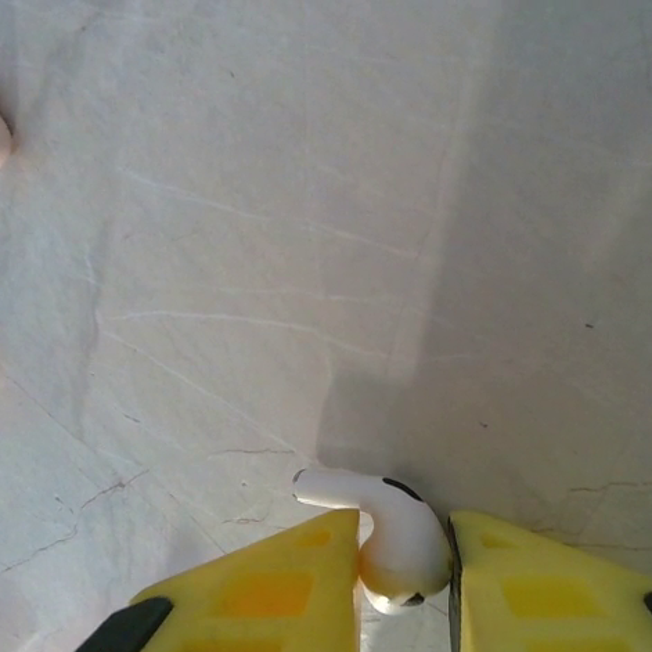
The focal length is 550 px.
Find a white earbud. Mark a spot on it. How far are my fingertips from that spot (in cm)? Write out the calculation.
Where the fingertips would meet: pixel (406, 539), depth ≈ 9.3 cm
White earbud: pixel (399, 546), depth ≈ 8.4 cm
Ahead = object depth − fingertip depth = 8.4 − 9.3 = -0.9 cm
Right of the fingertips ≈ -0.1 cm
Down from the fingertips ≈ -0.2 cm
Total distance = √(ahead² + right² + down²) = √((-0.9)² + (-0.1)² + (-0.2)²) = 0.9 cm
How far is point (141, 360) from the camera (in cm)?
11.7
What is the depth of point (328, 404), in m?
0.096
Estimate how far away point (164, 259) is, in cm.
10.4
